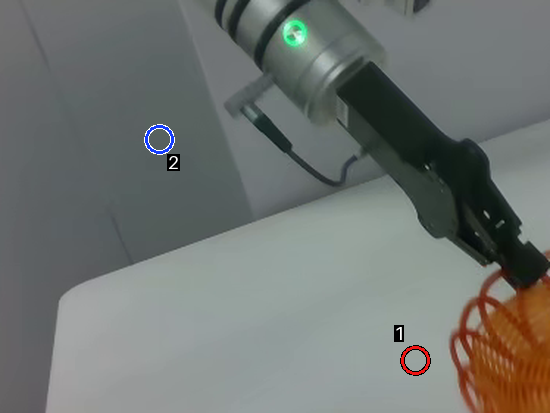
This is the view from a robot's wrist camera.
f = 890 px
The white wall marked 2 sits 127 cm from the camera.
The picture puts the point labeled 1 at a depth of 56 cm.
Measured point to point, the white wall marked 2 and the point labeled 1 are 77 cm apart.
